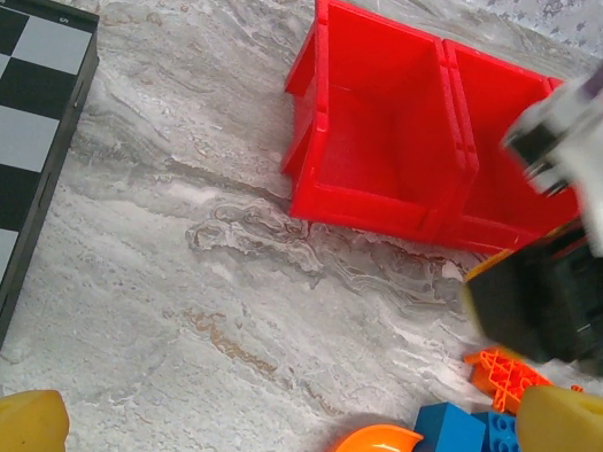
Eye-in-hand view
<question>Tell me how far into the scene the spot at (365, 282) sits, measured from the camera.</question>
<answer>Roughly 35.5 cm.</answer>
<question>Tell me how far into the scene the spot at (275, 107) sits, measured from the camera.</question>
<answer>Roughly 40.3 cm.</answer>
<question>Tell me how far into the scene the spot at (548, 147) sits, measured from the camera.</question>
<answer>Roughly 21.4 cm.</answer>
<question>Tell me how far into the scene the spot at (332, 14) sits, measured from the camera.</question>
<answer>Roughly 37.5 cm.</answer>
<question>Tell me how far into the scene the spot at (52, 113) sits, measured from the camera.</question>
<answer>Roughly 27.5 cm.</answer>
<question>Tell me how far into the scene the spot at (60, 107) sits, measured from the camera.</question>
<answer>Roughly 27.9 cm.</answer>
